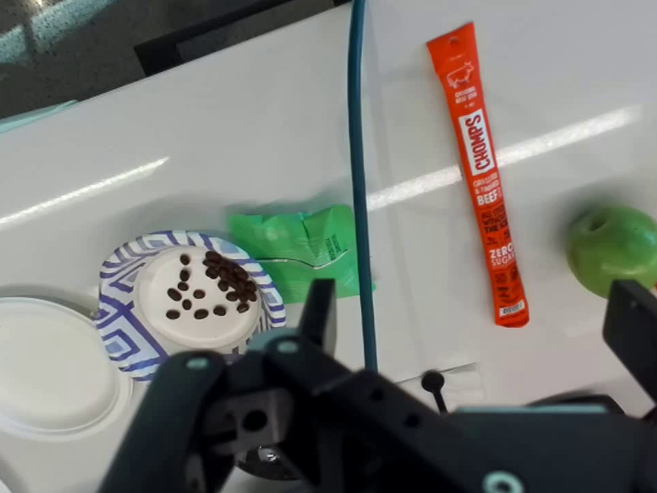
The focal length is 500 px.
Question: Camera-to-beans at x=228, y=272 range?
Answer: 41.8 centimetres

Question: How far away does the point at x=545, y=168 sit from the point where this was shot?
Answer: 37.7 centimetres

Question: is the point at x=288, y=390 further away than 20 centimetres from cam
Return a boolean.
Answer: false

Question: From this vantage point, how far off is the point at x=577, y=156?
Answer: 37.2 centimetres

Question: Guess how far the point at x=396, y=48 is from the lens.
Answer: 34.5 centimetres

